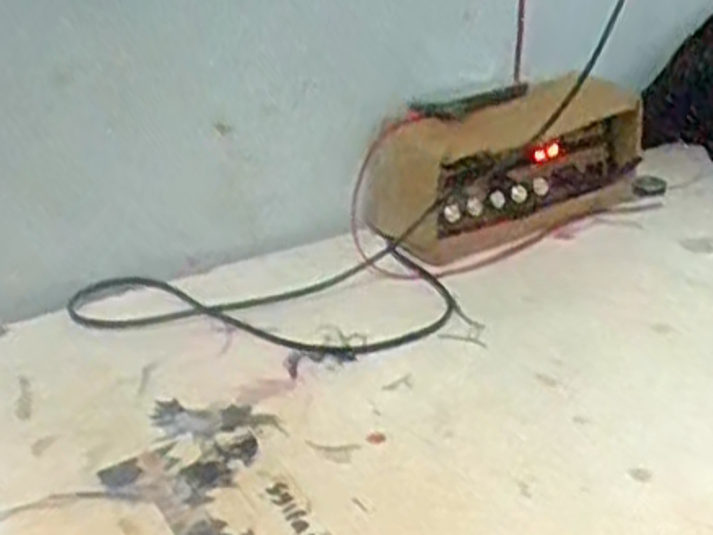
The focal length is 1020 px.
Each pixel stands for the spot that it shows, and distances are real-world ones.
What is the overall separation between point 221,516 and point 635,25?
17.23 inches

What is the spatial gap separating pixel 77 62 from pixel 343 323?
0.700 ft

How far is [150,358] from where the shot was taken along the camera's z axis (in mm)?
566

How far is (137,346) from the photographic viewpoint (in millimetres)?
570

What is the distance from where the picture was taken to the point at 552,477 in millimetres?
470

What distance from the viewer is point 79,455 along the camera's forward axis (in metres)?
0.496

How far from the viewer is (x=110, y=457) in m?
0.496

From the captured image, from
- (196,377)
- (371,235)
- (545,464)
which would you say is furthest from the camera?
(371,235)

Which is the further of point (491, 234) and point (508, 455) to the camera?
point (491, 234)

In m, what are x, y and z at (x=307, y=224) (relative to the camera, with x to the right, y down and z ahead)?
(-0.034, -0.030, 0.702)

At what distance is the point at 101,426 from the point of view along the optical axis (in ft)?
1.695

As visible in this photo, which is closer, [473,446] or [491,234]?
[473,446]

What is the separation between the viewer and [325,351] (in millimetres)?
563

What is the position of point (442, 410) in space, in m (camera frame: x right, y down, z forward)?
(0.044, 0.073, 0.518)

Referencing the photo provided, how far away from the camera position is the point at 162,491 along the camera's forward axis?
474 mm

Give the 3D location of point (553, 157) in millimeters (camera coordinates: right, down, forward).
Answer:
(133, -74, 685)

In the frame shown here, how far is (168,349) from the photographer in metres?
0.571

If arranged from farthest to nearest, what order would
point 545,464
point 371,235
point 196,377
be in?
point 371,235 → point 196,377 → point 545,464

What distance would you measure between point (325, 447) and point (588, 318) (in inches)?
7.26

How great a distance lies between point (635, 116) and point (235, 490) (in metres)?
0.397

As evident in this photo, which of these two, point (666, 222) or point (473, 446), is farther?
point (666, 222)

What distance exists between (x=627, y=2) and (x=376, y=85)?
17.7 centimetres

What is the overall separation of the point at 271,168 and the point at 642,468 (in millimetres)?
311
